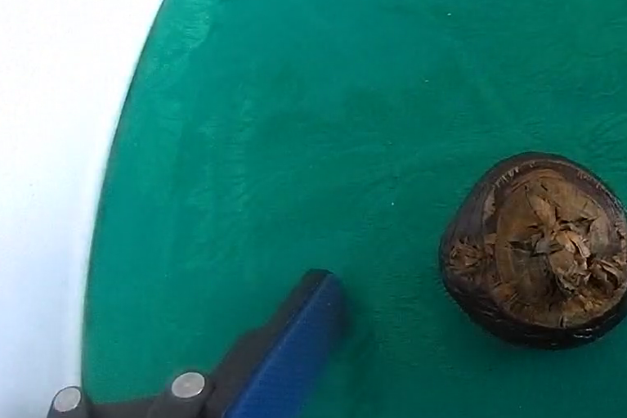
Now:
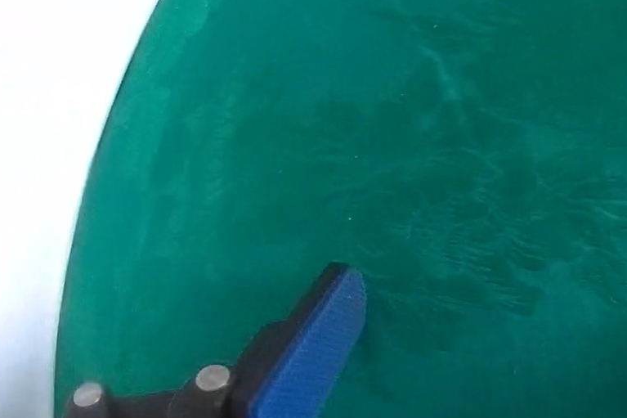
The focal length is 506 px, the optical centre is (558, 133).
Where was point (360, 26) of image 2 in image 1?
[373, 21]
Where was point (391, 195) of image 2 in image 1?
[432, 176]
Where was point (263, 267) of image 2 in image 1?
[305, 263]
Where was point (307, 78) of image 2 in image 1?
[326, 74]
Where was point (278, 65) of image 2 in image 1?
[293, 66]
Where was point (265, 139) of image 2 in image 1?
[290, 138]
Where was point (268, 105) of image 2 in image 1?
[289, 105]
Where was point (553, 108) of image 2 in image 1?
[579, 78]
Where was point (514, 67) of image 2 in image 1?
[534, 45]
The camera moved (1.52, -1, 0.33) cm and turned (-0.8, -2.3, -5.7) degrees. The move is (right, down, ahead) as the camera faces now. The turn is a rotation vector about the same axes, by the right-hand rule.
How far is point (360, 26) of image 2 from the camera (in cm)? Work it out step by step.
In image 1: (373, 21)
Lens distortion: too large to triangulate
Estimated depth ~ 16.4 cm
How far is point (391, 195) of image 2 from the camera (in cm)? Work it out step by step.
In image 1: (432, 176)
Lens distortion: too large to triangulate
Estimated depth ~ 12.8 cm
